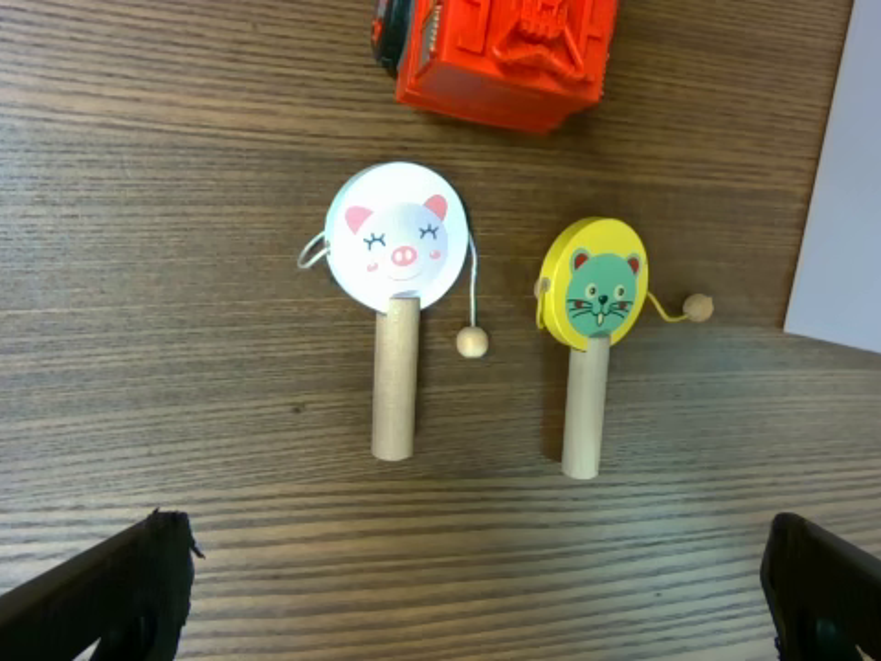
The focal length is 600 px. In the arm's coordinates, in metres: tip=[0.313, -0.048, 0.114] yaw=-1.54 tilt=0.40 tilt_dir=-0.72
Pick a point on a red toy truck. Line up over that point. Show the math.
Red toy truck: at (494, 63)
Spot straight below the gripper: (384, 373)
Offset right in the picture ≈ 0.022 m
Offset up in the picture ≈ 0.091 m
Picture right, in the arm's axes = (cos(yaw), sin(yaw)) = (cos(-1.54), sin(-1.54)) = (0.031, -1.000)
Picture up, in the arm's axes = (-sin(yaw), cos(yaw)) = (1.000, 0.031)
Move = offset right × picture right + offset up × picture up = 0.022 × (0.031, -1.000) + 0.091 × (1.000, 0.031) = (0.092, -0.019) m
New position = tip + move = (0.313, -0.048) + (0.092, -0.019) = (0.405, -0.067) m
Distance to move = √(0.092² + (-0.019)²) = 0.094 m
Lined up to begin with (within 0.02 m)? 0.094 ≥ 0.02, so no
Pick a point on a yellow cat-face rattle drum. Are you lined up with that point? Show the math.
Yellow cat-face rattle drum: at (593, 278)
Spot straight below the gripper: (384, 373)
Offset right in the picture ≈ 0.075 m
Offset up in the picture ≈ 0.033 m
Picture right, in the arm's axes = (cos(yaw), sin(yaw)) = (cos(-1.54), sin(-1.54)) = (0.031, -1.000)
Picture up, in the arm's axes = (-sin(yaw), cos(yaw)) = (1.000, 0.031)
Move = offset right × picture right + offset up × picture up = 0.075 × (0.031, -1.000) + 0.033 × (1.000, 0.031) = (0.035, -0.074) m
New position = tip + move = (0.313, -0.048) + (0.035, -0.074) = (0.348, -0.122) m
Distance to move = √(0.035² + (-0.074)²) = 0.082 m
Lined up (within 0.02 m)? 0.082 ≥ 0.02, so no
